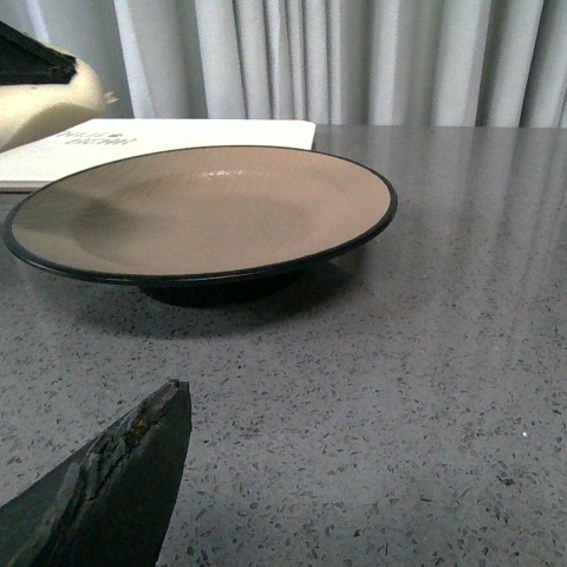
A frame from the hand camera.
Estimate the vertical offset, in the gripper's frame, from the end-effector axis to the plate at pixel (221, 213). Down: 52 millimeters.
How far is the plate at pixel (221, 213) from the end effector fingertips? 265 millimeters.
